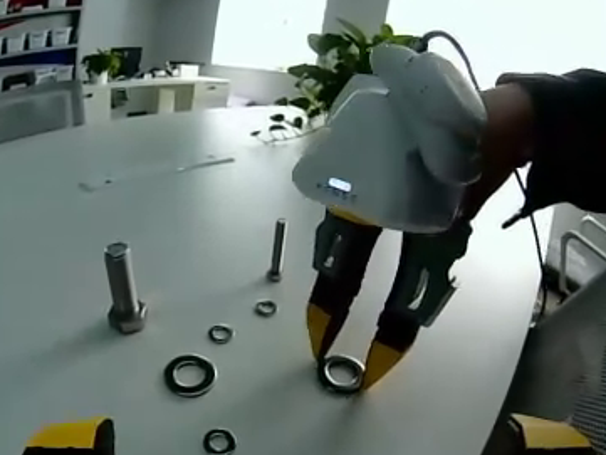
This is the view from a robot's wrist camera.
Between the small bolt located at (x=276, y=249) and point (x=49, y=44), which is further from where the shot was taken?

point (x=49, y=44)

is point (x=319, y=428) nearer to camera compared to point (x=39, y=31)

yes

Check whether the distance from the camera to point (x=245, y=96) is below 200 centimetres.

no

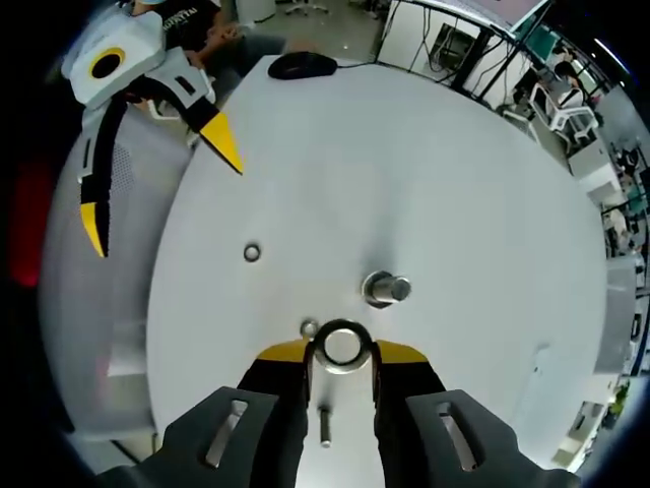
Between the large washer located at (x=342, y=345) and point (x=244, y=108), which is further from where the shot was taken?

point (x=244, y=108)

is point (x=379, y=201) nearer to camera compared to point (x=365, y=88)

yes

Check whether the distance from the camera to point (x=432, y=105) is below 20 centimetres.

no

